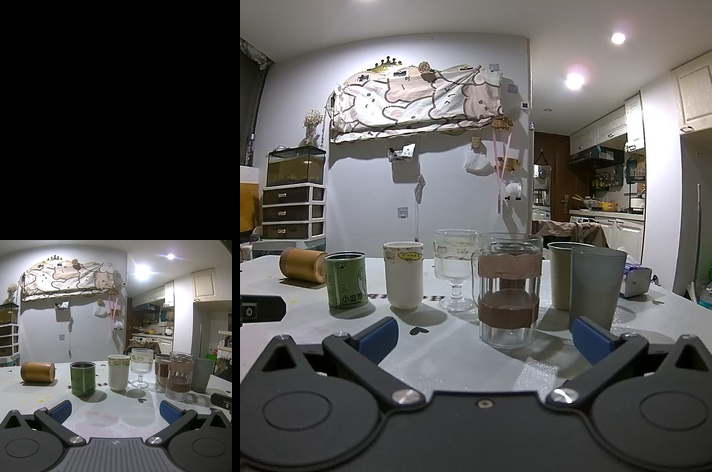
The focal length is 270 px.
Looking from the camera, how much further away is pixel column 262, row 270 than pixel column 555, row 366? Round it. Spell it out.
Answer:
Thirty-two centimetres.
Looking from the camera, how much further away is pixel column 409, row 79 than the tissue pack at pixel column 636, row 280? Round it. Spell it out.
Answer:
Eighty centimetres.
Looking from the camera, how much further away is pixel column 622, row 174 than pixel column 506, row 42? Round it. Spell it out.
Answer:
One hundred forty-five centimetres.
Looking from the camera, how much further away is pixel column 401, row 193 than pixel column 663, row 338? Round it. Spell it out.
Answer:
One hundred six centimetres.
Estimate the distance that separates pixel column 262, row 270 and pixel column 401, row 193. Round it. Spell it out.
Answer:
Eighty-four centimetres.
